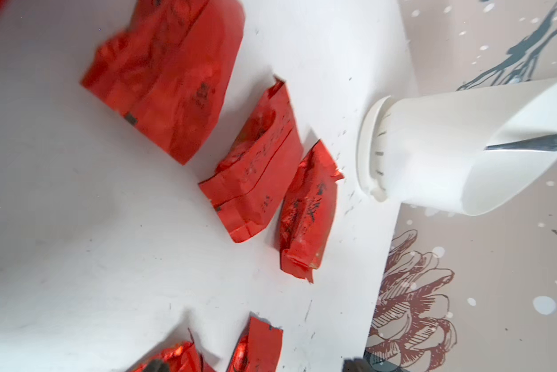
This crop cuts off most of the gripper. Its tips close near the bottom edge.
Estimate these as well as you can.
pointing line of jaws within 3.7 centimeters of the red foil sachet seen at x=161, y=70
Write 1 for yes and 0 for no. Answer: 0
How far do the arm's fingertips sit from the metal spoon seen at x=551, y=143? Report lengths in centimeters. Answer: 36.7 centimeters
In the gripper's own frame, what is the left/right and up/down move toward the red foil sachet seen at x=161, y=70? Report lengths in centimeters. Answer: left 4.0 centimeters / up 7.8 centimeters
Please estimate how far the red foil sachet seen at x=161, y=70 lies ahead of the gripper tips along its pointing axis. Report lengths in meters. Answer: 0.069 meters
